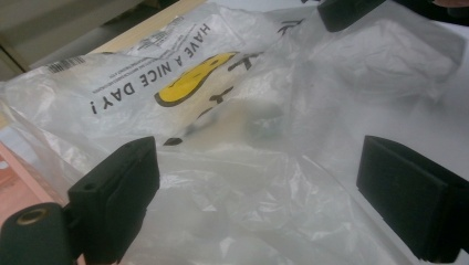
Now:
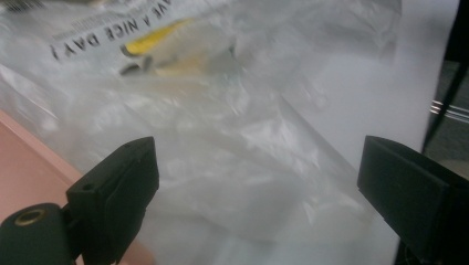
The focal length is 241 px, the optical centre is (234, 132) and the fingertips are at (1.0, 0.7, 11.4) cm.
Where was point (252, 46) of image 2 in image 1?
[290, 94]
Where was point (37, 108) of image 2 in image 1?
[79, 173]
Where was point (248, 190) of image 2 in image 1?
out of view
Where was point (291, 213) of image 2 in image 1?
out of view
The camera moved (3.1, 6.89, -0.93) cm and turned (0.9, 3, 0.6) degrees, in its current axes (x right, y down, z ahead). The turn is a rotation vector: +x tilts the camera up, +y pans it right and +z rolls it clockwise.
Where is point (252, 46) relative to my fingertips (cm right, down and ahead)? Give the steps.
Same point in image 1: (290, 94)
Lens distortion: small
With the camera's turn undone = (290, 94) rotated by (-0.9, -3, -0.6) degrees = (276, 98)
Parallax in y = 98 − 46 = 52 px
Pixels from centre = 98 − 132 = -34 px
Depth = (focal length × move down − pixels from centre × move ahead) / parallax = (241 × 6.89 − (-34) × (-0.93)) / 52 = (1660.49 − 31.62) / 52 = 1628.87 / 52 = 31.3 cm
Right of the camera = (x − centre x) × depth / focal length = (252 − 234) × 31.3 / 241 = 2.3 cm
Down from the camera = (y − centre y) × depth / focal length = (46 − 132) × 31.3 / 241 = -11.2 cm
From the fingertips = (right, down, depth) − fingertips = (2.3, -11.2, 31.3) − (1.0, 0.7, 11.4) = (1.3, -11.9, 19.9) cm
If I closed now, would that point be between the fingertips? no
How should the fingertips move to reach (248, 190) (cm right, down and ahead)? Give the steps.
Same point in image 1: out of view, so can't triangulate
Estimated depth ≈ 19.6 cm
Right of the camera = (x − centre x) × depth / focal length = (248 − 234) × 19.6 / 241 = 1.1 cm
Down from the camera = (y − centre y) × depth / focal length = (190 − 132) × 19.6 / 241 = 4.7 cm
From the fingertips = (right, down, depth) − fingertips = (1.1, 4.7, 19.6) − (1.0, 0.7, 11.4) = (0.1, 4.0, 8.2) cm
If I closed now, would that point be between the fingertips? no
